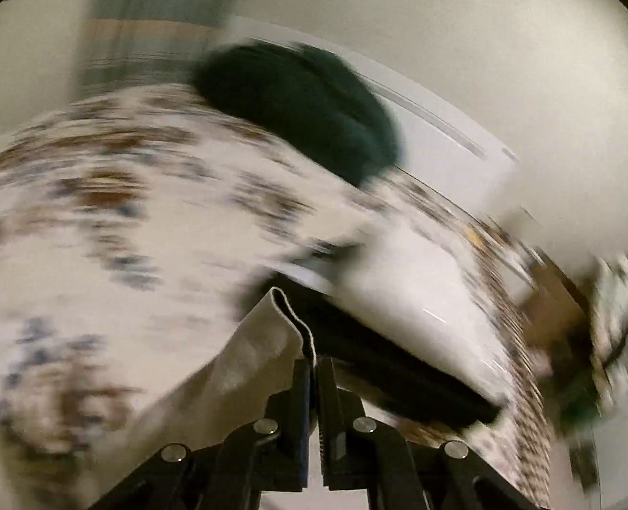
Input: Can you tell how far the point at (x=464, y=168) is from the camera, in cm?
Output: 134.2 centimetres
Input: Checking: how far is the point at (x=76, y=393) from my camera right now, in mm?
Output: 233 millimetres
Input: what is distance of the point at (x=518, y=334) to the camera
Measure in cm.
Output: 75.4 centimetres
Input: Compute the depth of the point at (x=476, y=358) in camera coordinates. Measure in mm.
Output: 346 millimetres
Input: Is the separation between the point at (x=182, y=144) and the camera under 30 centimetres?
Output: No
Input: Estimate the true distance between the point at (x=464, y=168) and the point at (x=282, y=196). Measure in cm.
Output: 110.4 centimetres
